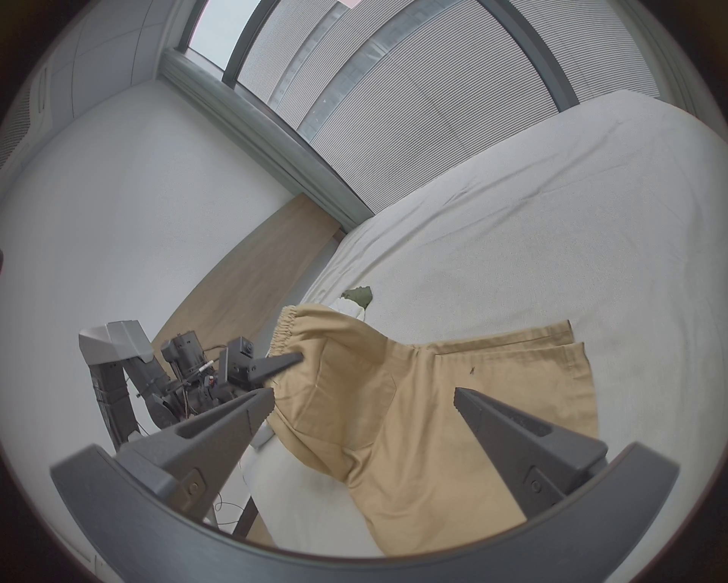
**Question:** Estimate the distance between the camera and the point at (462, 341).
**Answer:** 10.0 in

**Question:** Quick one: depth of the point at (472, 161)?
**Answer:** 28.1 in

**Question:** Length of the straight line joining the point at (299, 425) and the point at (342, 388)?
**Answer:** 2.9 in

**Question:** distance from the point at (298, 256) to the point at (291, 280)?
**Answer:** 6.6 in

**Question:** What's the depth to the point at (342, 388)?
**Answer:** 9.7 in

